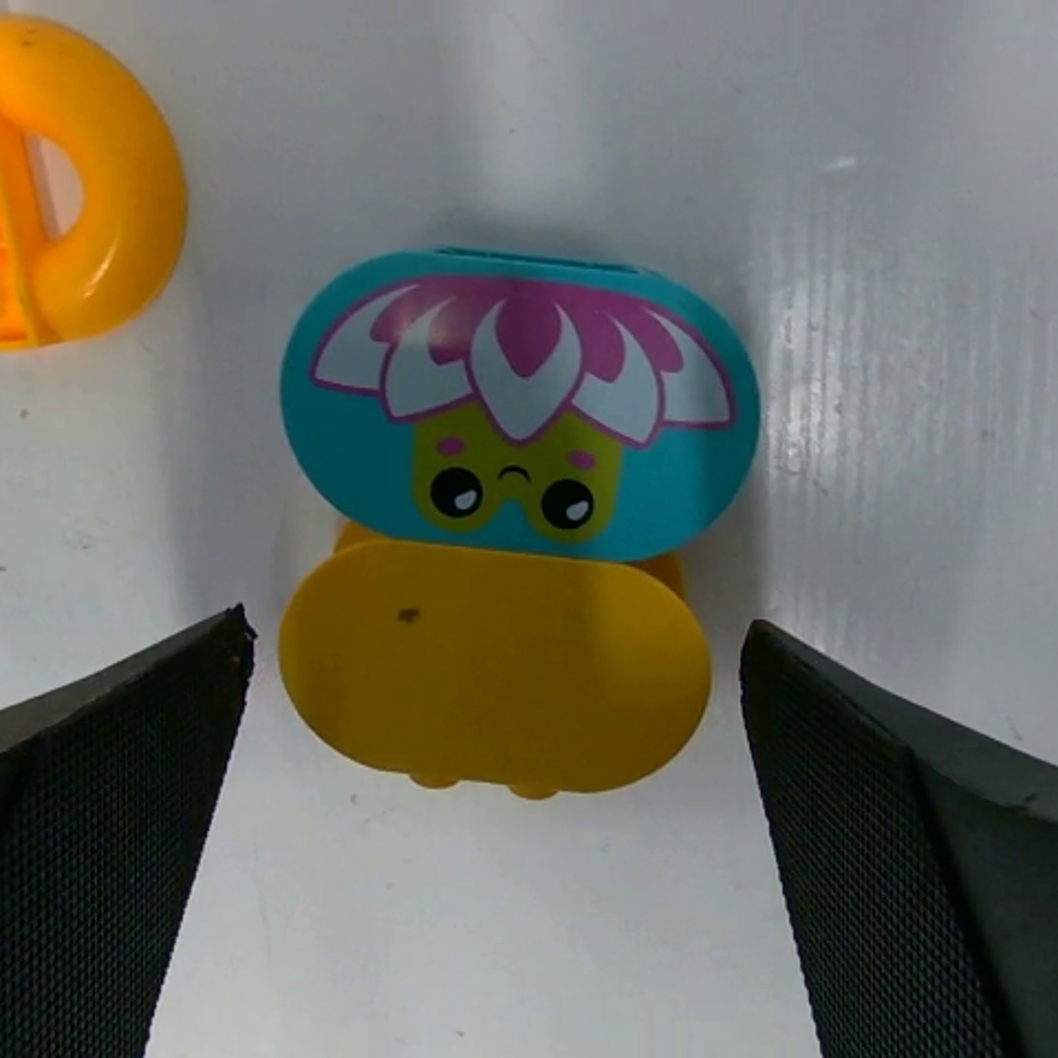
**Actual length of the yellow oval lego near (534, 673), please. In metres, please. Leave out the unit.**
0.062

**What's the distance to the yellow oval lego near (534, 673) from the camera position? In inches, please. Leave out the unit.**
4.9

